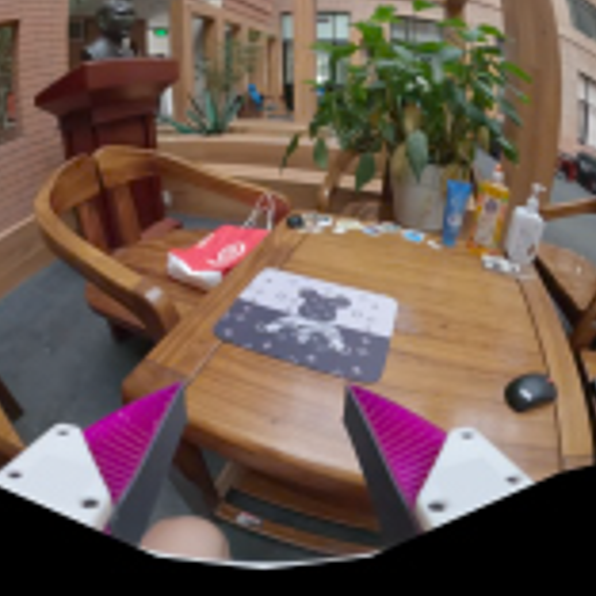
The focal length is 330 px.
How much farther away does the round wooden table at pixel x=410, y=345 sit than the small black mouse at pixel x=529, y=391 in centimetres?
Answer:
Approx. 12.1 cm.
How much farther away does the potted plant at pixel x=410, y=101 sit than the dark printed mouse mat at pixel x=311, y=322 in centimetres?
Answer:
Approx. 45.3 cm.
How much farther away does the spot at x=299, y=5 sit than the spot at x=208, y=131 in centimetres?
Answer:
Approx. 43.7 cm.
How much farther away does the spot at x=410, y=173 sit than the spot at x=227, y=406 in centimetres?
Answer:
Approx. 70.0 cm.
